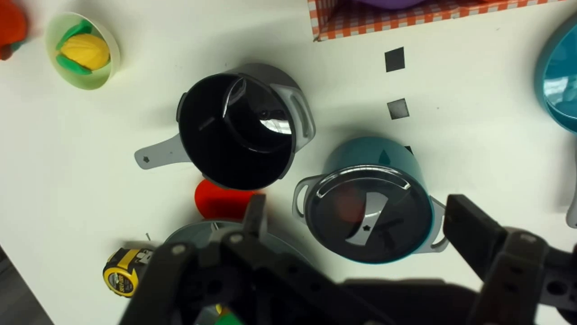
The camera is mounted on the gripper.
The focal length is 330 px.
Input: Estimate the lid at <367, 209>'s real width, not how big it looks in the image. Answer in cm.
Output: 11.3 centimetres wide.
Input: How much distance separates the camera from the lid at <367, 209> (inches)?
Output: Its depth is about 11.3 inches.
